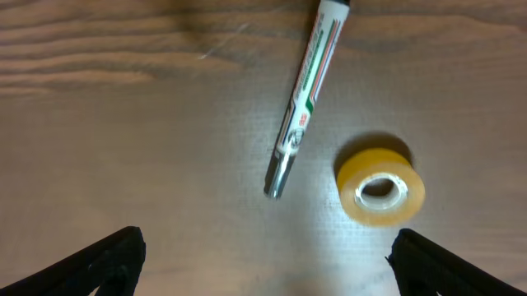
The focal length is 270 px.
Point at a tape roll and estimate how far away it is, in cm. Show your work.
Position in the image: (377, 164)
Edges: (340, 196), (420, 178)
Size in the image = sqrt((420 - 340)^2 + (196 - 178)^2) = 82 px
True size: about 5.3 cm
Depth = focal length * true size / size in the image = 270 * 5.3 / 82 = 17.5 cm
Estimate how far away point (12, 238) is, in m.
0.264
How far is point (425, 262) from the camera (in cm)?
7.6
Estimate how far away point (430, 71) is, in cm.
16.8
